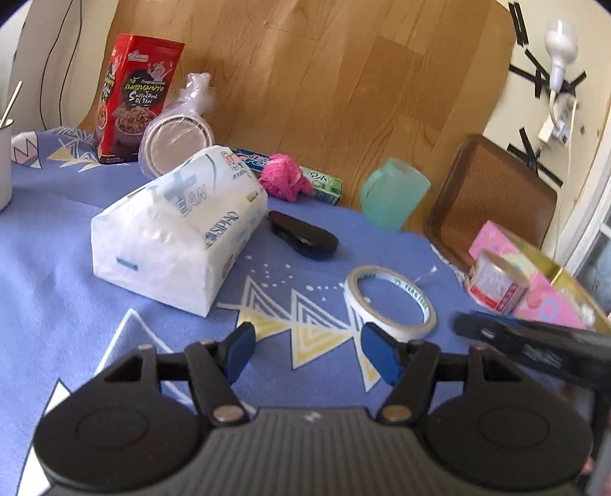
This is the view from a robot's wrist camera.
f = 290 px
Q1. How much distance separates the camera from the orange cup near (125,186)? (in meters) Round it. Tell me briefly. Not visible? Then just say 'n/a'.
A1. n/a

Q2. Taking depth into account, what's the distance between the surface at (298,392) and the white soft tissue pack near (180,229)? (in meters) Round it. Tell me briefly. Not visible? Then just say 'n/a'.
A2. About 0.10 metres.

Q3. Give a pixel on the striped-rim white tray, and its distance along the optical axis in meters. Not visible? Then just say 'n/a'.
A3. n/a

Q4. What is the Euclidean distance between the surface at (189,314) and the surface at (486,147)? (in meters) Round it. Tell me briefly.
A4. It's about 0.53 metres.

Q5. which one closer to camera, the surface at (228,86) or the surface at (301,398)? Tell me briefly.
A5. It's the surface at (301,398).

